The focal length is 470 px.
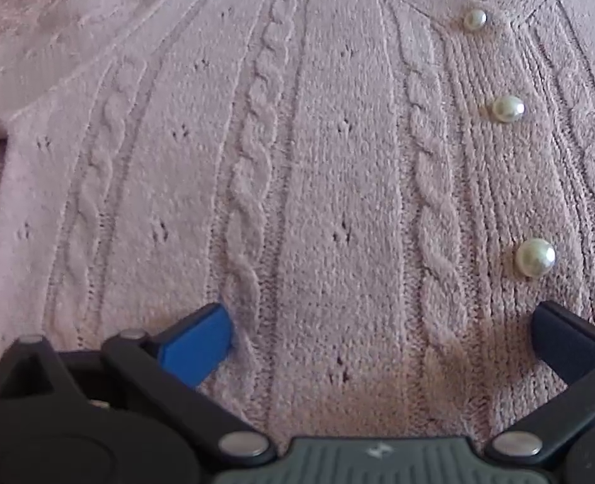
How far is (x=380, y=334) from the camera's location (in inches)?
5.70

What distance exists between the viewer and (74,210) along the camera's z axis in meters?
0.19

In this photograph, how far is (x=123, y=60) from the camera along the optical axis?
237 millimetres

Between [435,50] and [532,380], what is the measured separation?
0.16 meters

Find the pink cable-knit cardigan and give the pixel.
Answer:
(311, 160)

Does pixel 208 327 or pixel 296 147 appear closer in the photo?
pixel 208 327

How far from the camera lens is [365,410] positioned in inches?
5.38

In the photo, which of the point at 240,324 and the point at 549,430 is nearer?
the point at 549,430

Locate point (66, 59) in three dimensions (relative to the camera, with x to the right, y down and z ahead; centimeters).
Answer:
(-14.9, -10.7, 25.1)

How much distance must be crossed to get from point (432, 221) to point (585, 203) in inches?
2.38

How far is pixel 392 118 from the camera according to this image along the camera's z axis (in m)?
0.19

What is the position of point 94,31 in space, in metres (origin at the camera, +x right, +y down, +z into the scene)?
(-0.138, -0.130, 0.263)

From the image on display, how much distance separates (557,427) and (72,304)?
16.2cm

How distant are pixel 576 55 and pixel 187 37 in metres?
0.21

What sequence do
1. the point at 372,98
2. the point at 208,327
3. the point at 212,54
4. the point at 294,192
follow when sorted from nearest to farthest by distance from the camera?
1. the point at 208,327
2. the point at 294,192
3. the point at 372,98
4. the point at 212,54

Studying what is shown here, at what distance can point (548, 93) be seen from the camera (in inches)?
7.18

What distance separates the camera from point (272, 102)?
0.20 m

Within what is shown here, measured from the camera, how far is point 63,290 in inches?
6.57
